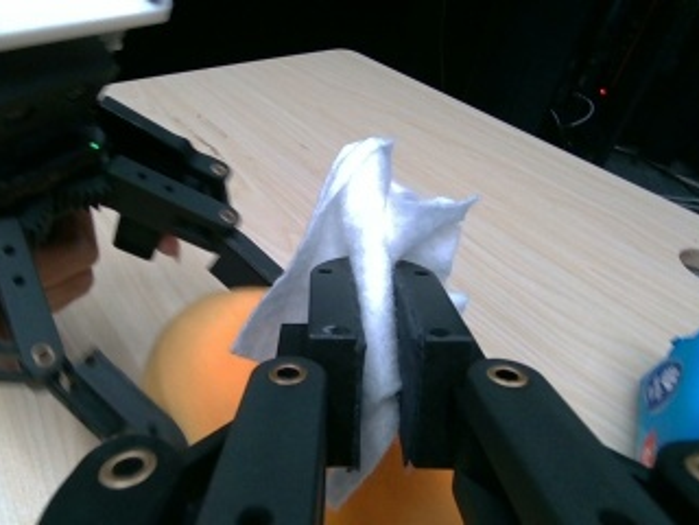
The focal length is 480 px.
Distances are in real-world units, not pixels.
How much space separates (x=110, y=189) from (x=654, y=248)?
42.8 centimetres

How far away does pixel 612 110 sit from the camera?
1.534 m

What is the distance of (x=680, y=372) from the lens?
0.246 meters

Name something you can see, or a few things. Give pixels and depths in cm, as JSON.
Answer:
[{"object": "white wipe", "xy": [372, 246], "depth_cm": 10.6}]

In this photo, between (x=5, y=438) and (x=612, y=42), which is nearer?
(x=5, y=438)

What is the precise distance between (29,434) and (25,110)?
0.160m

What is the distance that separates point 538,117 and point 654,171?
833 mm

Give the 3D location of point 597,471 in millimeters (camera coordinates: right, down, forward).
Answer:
(26, 22, 51)

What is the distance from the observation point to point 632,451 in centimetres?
26.2

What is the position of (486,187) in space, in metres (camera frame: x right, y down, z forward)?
(0.129, -0.072, 0.459)

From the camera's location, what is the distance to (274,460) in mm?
51

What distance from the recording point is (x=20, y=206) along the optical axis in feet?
0.477

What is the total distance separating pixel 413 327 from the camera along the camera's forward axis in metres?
0.080

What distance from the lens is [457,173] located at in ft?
1.548

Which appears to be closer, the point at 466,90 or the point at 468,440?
the point at 468,440

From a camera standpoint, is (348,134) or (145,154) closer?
(145,154)

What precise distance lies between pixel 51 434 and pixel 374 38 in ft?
4.644

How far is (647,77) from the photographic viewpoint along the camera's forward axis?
140.8 cm
